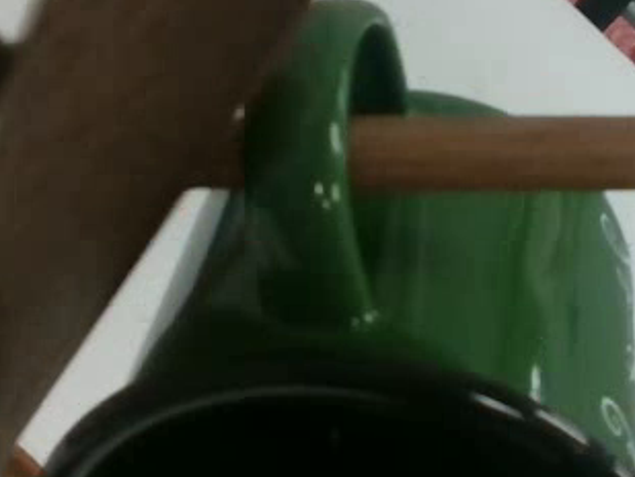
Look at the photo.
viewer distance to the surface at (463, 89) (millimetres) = 589
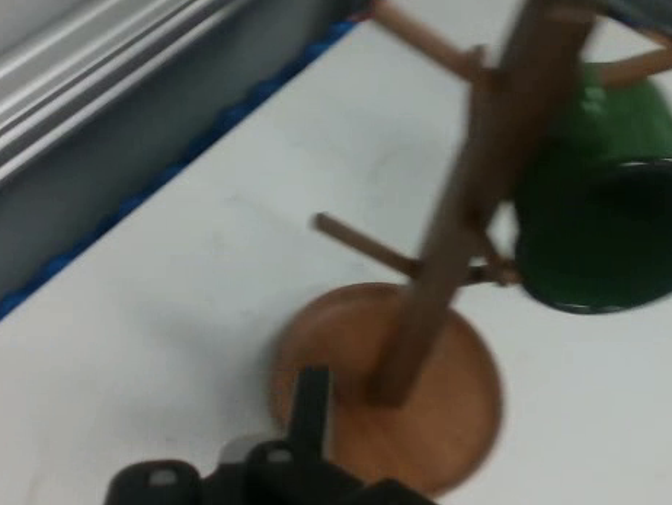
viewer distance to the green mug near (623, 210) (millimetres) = 405
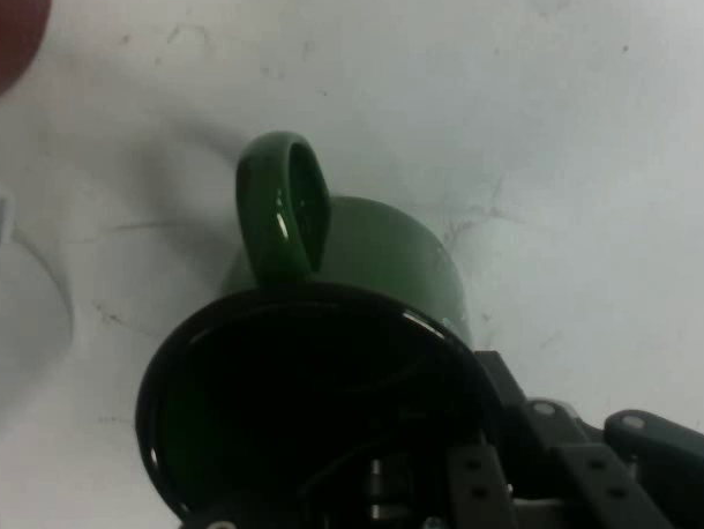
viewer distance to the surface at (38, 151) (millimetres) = 235
